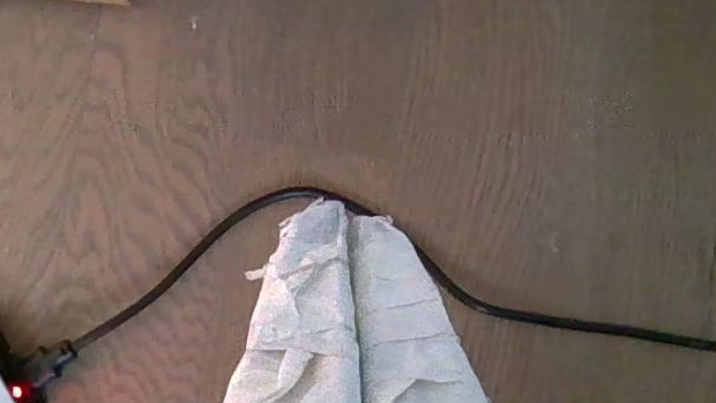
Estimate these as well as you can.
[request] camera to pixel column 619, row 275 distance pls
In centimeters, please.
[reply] The camera is 60.6 cm from pixel column 619, row 275.
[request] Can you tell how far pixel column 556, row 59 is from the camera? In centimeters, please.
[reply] Somewhere near 63.3 cm.
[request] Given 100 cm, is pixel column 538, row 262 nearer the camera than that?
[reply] yes
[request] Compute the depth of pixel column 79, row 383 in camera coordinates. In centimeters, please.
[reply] The depth is 54.9 cm.
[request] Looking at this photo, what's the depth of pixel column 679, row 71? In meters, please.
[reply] Estimated at 0.641 m.
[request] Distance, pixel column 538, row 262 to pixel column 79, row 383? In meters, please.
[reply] Looks like 0.370 m.
